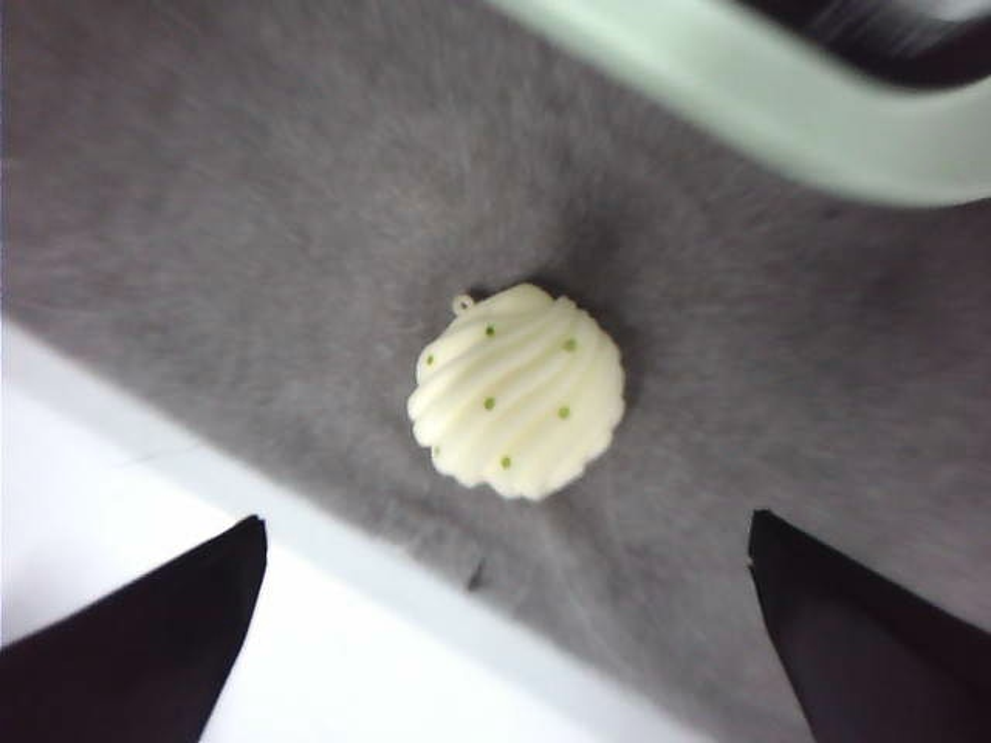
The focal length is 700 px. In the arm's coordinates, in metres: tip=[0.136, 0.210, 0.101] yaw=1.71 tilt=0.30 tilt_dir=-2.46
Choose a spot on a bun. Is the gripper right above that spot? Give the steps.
Bun: at (519, 387)
Going straight down, the gripper lands at: (543, 465)
Gap right in the picture ~ -0.006 m
Gap up in the picture ~ 0.019 m
Picture right, in the arm's axes = (cos(yaw), sin(yaw)) = (cos(1.71), sin(1.71)) = (-0.139, 0.990)
Picture up, in the arm's axes = (-sin(yaw), cos(yaw)) = (-0.990, -0.139)
Move = gap right * picture right + gap up * picture up = -0.006 * (-0.139, 0.990) + 0.019 * (-0.990, -0.139) = (-0.018, -0.009) m
New position = tip + move = (0.136, 0.210) + (-0.018, -0.009) = (0.118, 0.201) m
Length of the move = sqrt((-0.018)**2 + (-0.009)**2) = 0.02012 m
Lined up (within 0.02 m)? 0.02012 >= 0.02, so no
